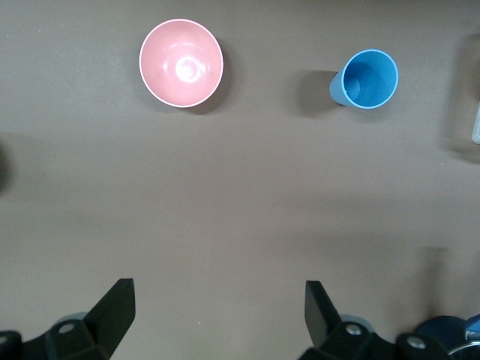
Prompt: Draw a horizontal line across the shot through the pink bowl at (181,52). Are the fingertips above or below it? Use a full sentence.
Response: The fingertips appear below the pink bowl at (181,52) in the shot.

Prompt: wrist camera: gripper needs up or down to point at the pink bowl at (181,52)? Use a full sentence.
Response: Aiming the end effector at the pink bowl requires, in the camera image, a move up.

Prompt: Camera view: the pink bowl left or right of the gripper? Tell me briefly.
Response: Measured against the claw, the pink bowl lies left.

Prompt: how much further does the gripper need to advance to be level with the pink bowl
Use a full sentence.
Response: Counting only the direction the gripper points, the pink bowl is ahead of the jaw tips by 365 mm.

